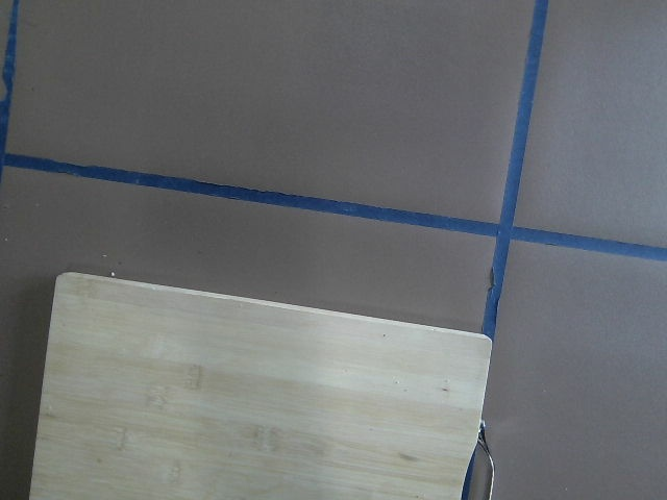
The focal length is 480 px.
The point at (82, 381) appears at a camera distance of 36.8 centimeters.
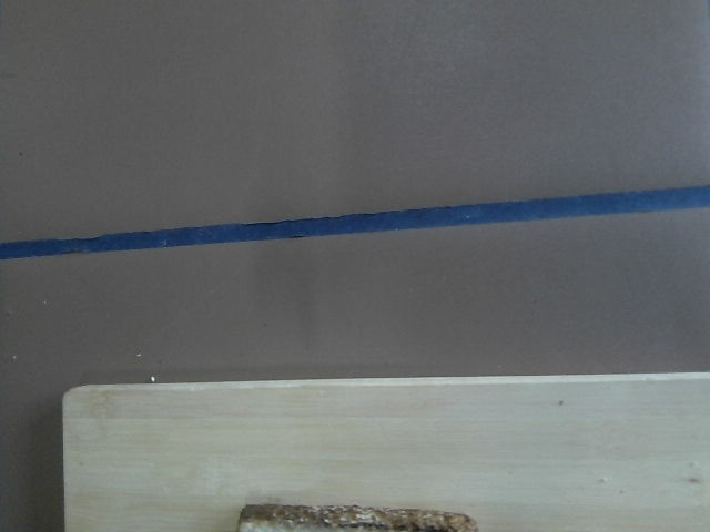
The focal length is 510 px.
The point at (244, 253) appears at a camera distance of 29.0 centimeters.
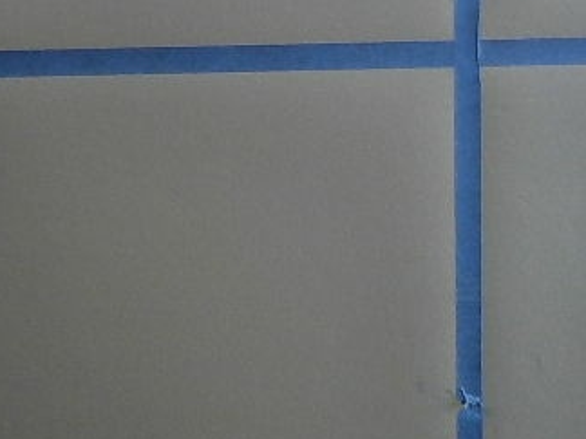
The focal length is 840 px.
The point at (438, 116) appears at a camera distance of 32.2 centimeters.
